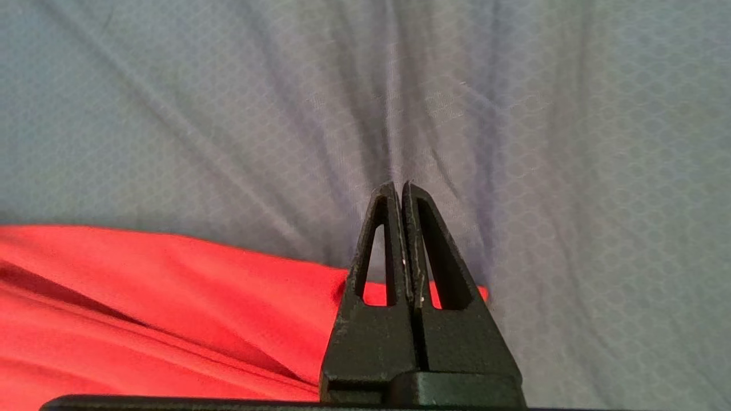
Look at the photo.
Which of the spot at pixel 331,31 and the blue sheet at 571,172 is at the front, depth-wise? Answer in a sentence.
The blue sheet at 571,172 is closer.
Which object, the spot at pixel 161,278 or the spot at pixel 602,208, has more distance to the camera? Answer in a sentence.
I think the spot at pixel 161,278.
camera to the spot at pixel 33,182 longer than camera to the spot at pixel 517,335? Write 1 for yes and 0 for no.
1
How far would I have to move to get from the spot at pixel 161,278 to the blue sheet at 571,172 in a straight line (cm)? No need to be exact. Tell me briefly.
Roughly 22 centimetres in a straight line.
Given 10 centimetres, is the spot at pixel 48,269 nearer the camera than that? Write 1 for yes and 0 for no.
0
What's the as-the-crow-flies distance from the spot at pixel 602,208 to the spot at pixel 48,269 (cm)? No need to be exact. Tell me briefly.
~31 centimetres
what depth is the spot at pixel 592,387 at
Use cm. No need to be exact. Tell me briefly.
Roughly 17 centimetres from the viewpoint.
From the spot at pixel 592,387, how far is the spot at pixel 33,182 (cm)? No need to be exact. Tell me briefly.
Looks like 36 centimetres.
